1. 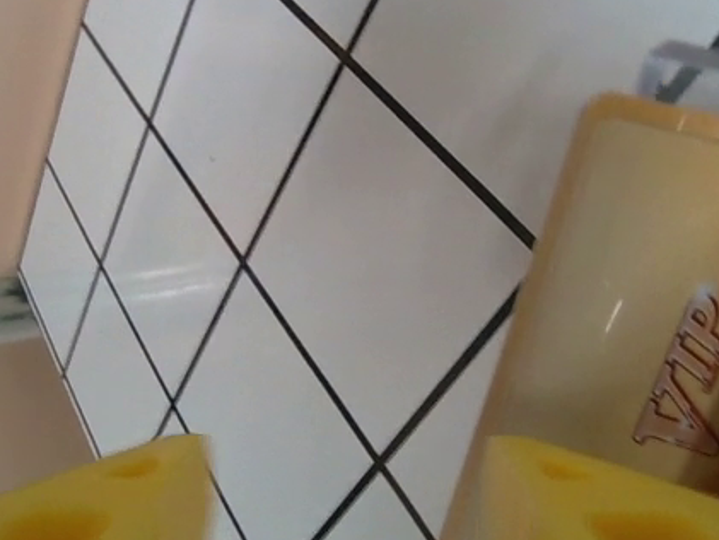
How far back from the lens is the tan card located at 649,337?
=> Around 105 millimetres.
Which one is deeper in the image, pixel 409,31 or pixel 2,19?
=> It's pixel 2,19.
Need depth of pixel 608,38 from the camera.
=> Around 165 millimetres.
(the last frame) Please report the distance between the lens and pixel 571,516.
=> Depth: 72 millimetres.
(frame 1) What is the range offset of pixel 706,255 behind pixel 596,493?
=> Roughly 23 millimetres.
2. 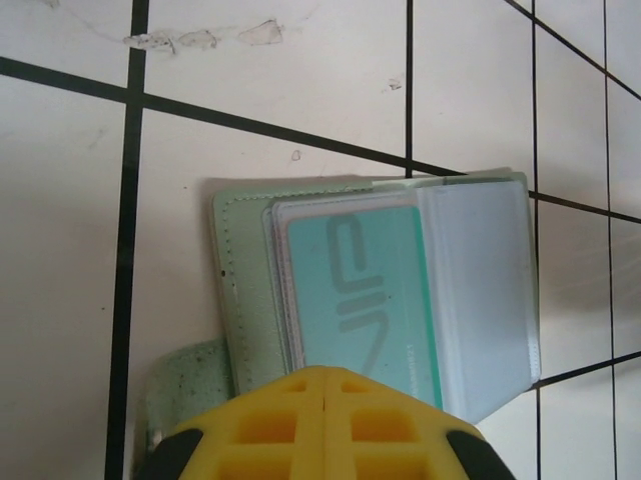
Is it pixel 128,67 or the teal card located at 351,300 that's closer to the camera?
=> Looks like pixel 128,67.
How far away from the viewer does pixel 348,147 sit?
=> Close to 138 millimetres.
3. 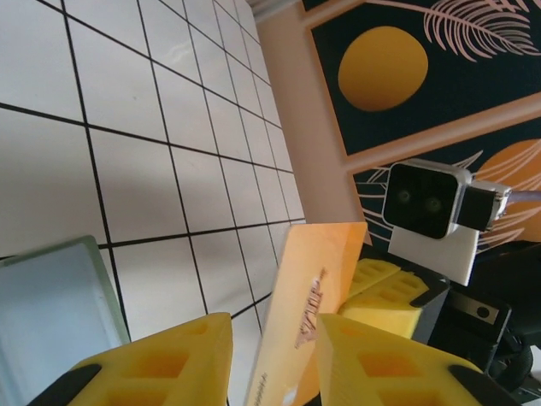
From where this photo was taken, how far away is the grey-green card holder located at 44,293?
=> The depth is 200 millimetres.
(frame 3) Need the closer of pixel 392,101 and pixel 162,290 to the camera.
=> Going with pixel 162,290.
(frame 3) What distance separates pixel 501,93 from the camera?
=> Its depth is about 621 millimetres.
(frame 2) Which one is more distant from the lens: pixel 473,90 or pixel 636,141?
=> Pixel 636,141 is the farther one.
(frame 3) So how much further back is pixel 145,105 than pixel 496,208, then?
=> Pixel 145,105 is 158 millimetres farther back.
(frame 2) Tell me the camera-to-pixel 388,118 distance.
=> The camera is 150 millimetres from pixel 388,118.
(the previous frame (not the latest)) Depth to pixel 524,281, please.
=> It's roughly 187 millimetres from the lens.
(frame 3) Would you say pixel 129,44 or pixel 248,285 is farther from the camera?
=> That's pixel 248,285.
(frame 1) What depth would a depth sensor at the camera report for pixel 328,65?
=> 235 millimetres from the camera.
